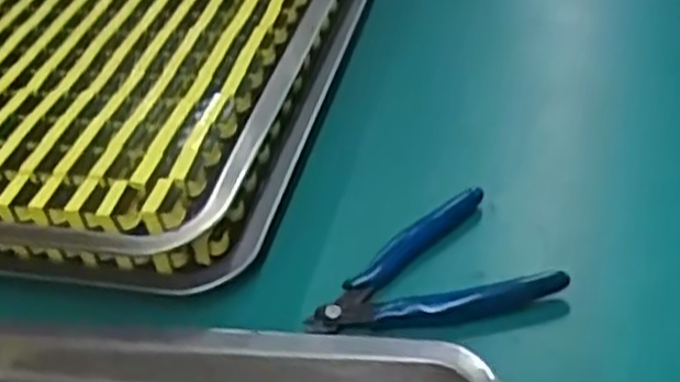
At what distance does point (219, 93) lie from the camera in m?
0.476

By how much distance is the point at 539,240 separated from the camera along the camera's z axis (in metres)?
1.025

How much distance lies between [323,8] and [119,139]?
6.79 inches

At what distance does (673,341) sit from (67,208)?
2.771 feet

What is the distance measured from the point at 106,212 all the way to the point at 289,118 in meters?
0.145

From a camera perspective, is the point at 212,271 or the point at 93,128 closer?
the point at 212,271

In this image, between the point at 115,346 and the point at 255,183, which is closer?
the point at 115,346

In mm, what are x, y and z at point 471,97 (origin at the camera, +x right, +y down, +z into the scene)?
(123, -88, 813)

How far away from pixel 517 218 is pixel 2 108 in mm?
653

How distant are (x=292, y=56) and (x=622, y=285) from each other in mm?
637

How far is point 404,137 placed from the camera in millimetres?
865

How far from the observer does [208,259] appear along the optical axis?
0.435 meters

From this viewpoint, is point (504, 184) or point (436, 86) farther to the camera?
point (504, 184)

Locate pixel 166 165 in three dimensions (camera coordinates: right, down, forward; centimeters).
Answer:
(-8.9, -1.3, 43.9)

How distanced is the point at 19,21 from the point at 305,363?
353 mm

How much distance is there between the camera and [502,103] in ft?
2.702

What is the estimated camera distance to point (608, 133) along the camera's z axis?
0.928 metres

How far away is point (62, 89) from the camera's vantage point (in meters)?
0.506

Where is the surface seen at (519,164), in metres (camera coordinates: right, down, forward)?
(0.189, -0.028, 0.917)

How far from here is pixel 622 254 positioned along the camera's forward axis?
1.031 meters

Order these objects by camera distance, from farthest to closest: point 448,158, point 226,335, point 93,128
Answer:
point 448,158 > point 93,128 > point 226,335

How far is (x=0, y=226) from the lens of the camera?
0.434 metres

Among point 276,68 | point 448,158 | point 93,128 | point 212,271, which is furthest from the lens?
point 448,158
